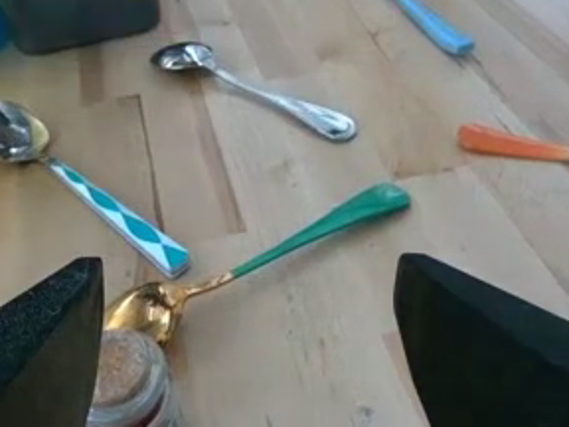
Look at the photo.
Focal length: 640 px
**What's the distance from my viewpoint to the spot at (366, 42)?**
18.7 inches

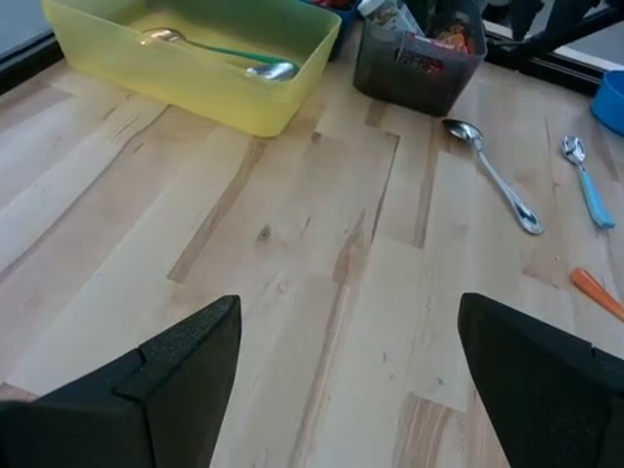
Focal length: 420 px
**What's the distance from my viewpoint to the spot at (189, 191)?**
13.7 inches

